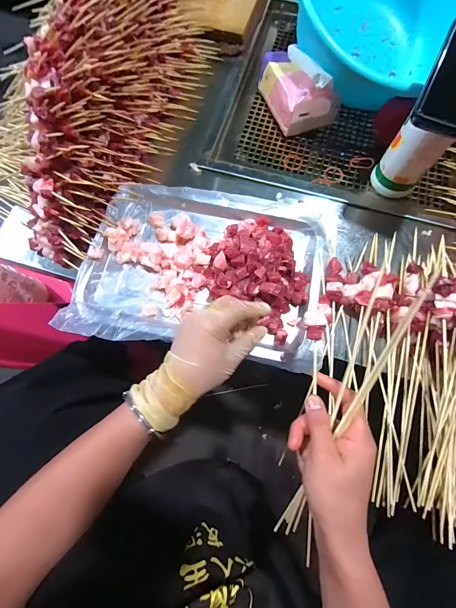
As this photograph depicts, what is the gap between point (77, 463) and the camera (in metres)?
0.266

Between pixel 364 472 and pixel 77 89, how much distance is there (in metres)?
0.518

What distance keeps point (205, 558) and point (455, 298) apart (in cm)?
42.4

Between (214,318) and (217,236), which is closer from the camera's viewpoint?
(214,318)

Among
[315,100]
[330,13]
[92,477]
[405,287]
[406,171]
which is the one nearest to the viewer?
[92,477]

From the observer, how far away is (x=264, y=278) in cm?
35.2

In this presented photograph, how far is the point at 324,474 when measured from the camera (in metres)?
0.251

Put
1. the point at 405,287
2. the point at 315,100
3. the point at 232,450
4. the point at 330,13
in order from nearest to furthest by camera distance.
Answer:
the point at 405,287 < the point at 315,100 < the point at 330,13 < the point at 232,450

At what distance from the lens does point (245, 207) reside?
415mm

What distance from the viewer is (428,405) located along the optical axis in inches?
13.99

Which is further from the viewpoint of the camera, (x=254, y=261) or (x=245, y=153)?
(x=245, y=153)

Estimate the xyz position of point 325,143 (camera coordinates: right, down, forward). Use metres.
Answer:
(0.161, -0.268, 0.488)

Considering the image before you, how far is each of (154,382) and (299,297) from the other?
203mm

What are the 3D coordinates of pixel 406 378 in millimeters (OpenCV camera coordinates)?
(211, 88, 355)

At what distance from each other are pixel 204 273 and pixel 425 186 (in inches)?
14.76

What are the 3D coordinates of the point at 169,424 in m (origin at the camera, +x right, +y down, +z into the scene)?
(-0.056, 0.114, 0.281)

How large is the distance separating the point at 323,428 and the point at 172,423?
0.140 metres

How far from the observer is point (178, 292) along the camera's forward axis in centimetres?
38.0

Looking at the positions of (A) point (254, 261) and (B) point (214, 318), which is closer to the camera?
(B) point (214, 318)

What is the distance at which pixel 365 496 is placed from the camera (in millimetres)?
244

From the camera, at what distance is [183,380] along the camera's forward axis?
276 mm

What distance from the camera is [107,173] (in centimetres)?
42.9

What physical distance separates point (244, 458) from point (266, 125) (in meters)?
0.791
